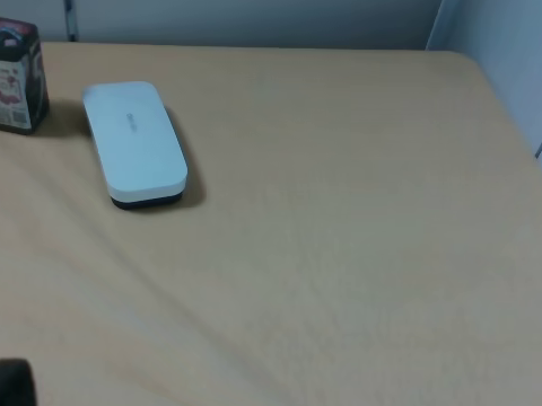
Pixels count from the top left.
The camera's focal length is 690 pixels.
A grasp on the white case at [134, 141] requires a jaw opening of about 6.3 cm.
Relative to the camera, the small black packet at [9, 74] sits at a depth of 51.9 cm.
